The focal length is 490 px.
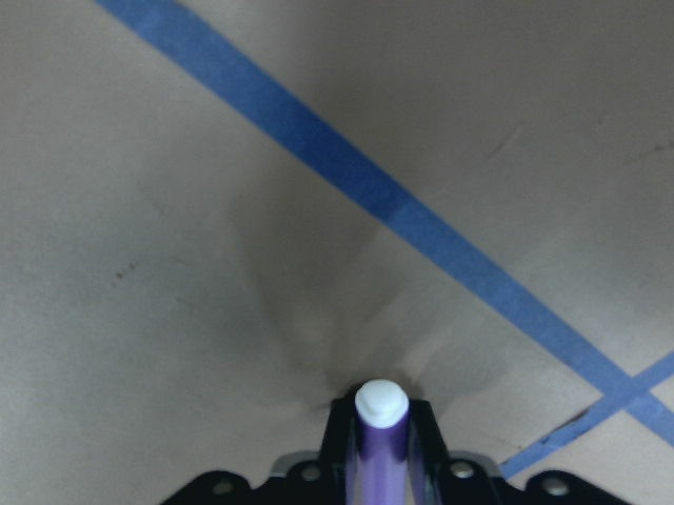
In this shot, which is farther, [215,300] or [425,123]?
[215,300]

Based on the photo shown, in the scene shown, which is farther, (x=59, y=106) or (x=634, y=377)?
(x=634, y=377)

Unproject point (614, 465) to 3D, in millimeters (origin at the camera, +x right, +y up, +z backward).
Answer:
(102, -79, -181)

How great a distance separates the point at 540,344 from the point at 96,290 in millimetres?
123

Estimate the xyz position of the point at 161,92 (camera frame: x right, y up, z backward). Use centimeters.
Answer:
(-3.6, 3.2, -9.7)

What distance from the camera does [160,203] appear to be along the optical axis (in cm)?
11.0

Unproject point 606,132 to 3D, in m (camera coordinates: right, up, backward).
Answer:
(0.059, 0.027, -0.109)

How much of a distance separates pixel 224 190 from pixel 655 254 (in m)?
0.112

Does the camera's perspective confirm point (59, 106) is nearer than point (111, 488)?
Yes

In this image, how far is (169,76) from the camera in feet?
0.315

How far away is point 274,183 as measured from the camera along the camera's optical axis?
110 millimetres

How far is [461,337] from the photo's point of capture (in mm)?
140

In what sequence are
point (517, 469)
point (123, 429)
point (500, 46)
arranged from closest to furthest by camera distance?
point (500, 46) → point (123, 429) → point (517, 469)

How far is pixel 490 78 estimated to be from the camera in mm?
101

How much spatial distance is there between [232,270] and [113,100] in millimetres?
46

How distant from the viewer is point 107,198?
10.9 cm

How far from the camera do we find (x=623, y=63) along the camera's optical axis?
0.101m

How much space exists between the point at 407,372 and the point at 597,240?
0.210 ft

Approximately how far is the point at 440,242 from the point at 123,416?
10.7 cm

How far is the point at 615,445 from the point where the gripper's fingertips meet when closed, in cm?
8.8

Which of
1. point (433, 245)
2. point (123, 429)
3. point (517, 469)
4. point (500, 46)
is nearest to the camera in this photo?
point (500, 46)

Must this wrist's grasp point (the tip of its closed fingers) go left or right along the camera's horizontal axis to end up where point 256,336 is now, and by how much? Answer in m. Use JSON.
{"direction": "left", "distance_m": 0.035}

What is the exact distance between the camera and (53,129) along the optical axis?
3.93 inches

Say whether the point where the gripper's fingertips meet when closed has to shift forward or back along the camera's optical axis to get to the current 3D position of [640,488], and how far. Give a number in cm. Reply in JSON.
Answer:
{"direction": "forward", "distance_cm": 3.2}

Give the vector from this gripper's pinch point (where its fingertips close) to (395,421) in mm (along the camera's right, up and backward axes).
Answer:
(3, 10, 22)

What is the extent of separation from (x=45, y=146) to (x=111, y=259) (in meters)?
0.029

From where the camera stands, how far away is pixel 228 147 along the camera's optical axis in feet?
0.343
